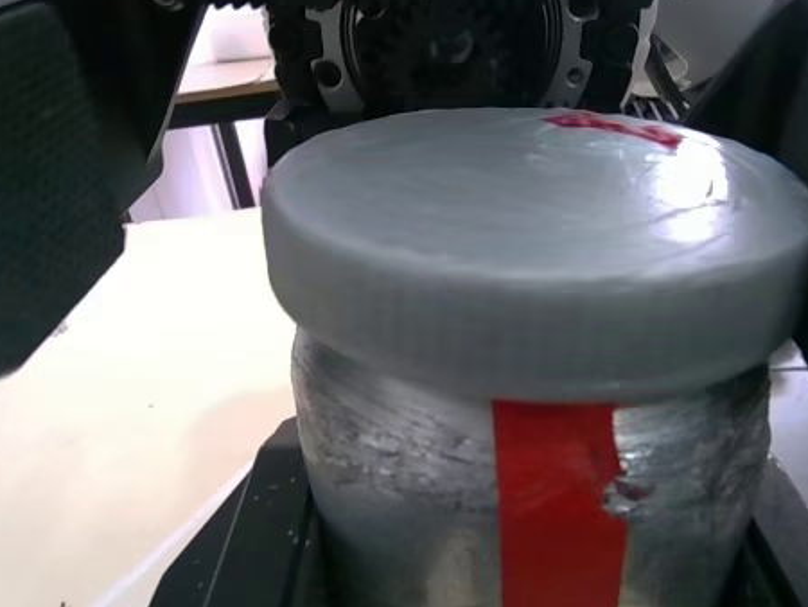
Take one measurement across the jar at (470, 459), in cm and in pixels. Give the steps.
True span ≈ 4.2 cm
Opposite edges: (306, 459), (765, 459)
Span in the image = 765 - 306 = 459 px
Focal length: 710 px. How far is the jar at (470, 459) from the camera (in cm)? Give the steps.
Depth = focal length × true span / span in the image = 710 × 4.2 / 459 = 6.5 cm
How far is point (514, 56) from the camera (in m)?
0.113
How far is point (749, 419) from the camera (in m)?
0.060
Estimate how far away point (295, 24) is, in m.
0.108
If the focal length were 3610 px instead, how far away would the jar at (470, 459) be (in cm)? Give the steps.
Depth = focal length × true span / span in the image = 3610 × 4.2 / 459 = 33.0 cm
